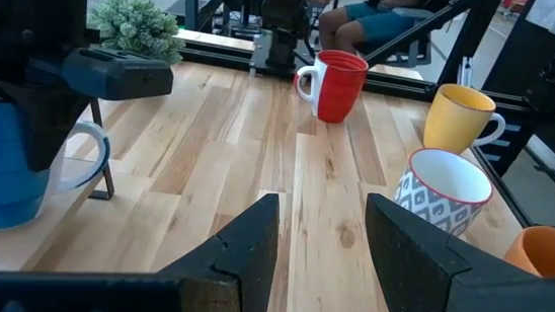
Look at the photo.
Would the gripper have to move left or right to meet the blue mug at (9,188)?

Left.

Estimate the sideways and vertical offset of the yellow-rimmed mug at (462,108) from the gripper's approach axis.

23.3 cm to the right, 5.0 cm down.

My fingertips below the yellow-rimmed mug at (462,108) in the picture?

Yes.

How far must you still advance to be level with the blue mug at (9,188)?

~10.7 cm.

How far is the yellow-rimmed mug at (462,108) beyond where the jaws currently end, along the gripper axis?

~37.9 cm.

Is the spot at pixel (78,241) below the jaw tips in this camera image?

Yes.

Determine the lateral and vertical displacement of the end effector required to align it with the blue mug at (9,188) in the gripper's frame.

21.2 cm to the left, 4.7 cm down.

